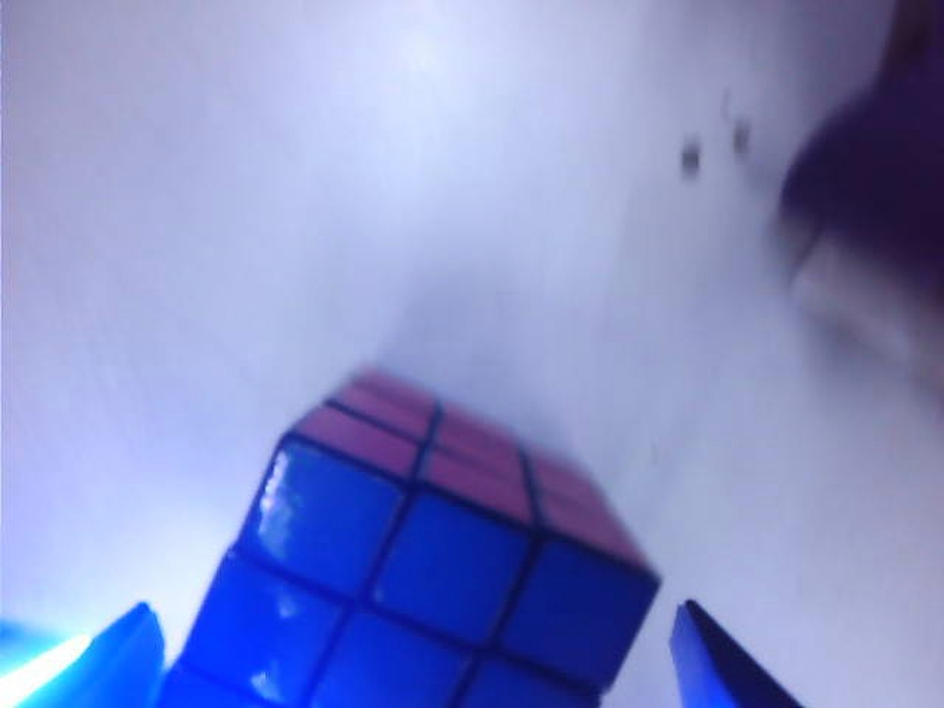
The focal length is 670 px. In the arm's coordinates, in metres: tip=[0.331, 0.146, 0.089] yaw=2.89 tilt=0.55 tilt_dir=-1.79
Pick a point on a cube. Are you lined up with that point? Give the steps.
Cube: pixel (424, 559)
Spot straight below the gripper: (417, 612)
Error right in the image ≈ 0.002 m
Error up in the image ≈ 0.009 m
Image right, in the arm's axes = (cos(yaw), sin(yaw)) = (cos(2.89), sin(2.89)) = (-0.969, 0.249)
Image up, in the arm's axes = (-sin(yaw), cos(yaw)) = (-0.249, -0.969)
Move = error right × image right + error up × image up = 0.002 × (-0.969, 0.249) + 0.009 × (-0.249, -0.969) = (-0.004, -0.008) m
Target = tip + move = (0.331, 0.146) + (-0.004, -0.008) = (0.327, 0.138) m
Length of the move = √((-0.004)² + (-0.008)²) = 0.009 m
Lined up (within 0.02 m)? 0.009 < 0.02, so yes
